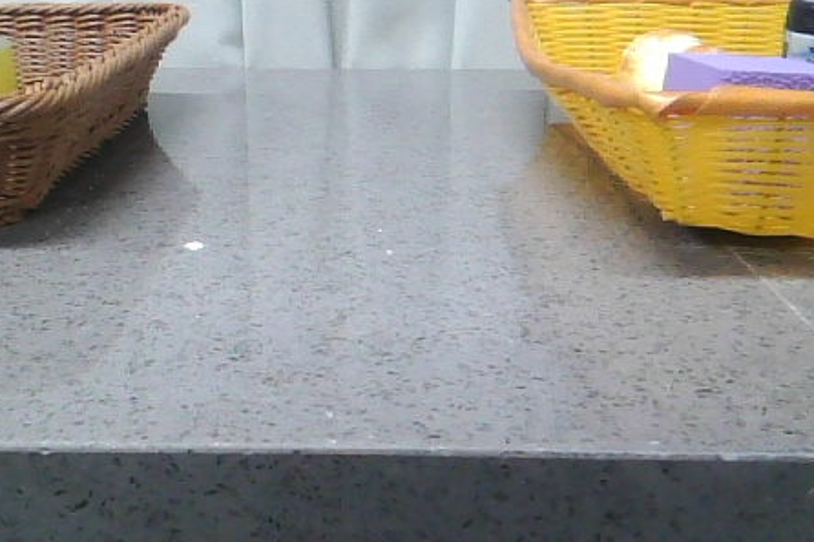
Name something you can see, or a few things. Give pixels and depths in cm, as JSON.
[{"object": "yellow woven plastic basket", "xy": [805, 165], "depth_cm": 34.1}, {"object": "round bread roll", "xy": [645, 61], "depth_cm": 58.7}]
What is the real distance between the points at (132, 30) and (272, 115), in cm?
20.6
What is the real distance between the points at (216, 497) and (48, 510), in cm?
4.9
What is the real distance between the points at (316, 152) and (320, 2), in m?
0.135
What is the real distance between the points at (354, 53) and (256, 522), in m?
0.662
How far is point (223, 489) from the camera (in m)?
0.255
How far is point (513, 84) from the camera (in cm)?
83.3
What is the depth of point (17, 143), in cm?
37.7
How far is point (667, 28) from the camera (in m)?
0.673
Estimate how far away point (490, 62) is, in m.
0.829
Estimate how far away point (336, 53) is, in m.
0.840
